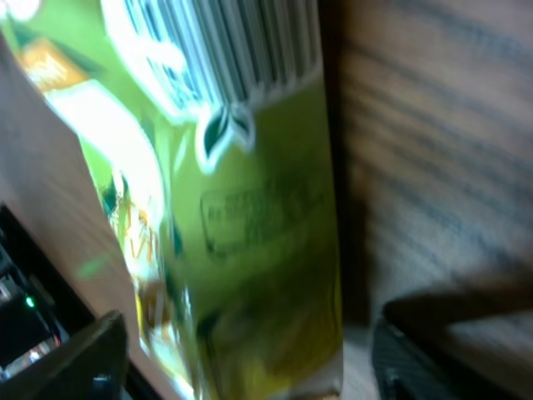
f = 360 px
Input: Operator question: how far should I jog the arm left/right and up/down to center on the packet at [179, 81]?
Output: 11 mm to the left and 64 mm up.
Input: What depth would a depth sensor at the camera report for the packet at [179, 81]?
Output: 60 mm.
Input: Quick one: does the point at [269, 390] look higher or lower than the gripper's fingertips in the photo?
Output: Lower.
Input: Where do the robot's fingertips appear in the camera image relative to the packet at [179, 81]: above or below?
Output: Below.
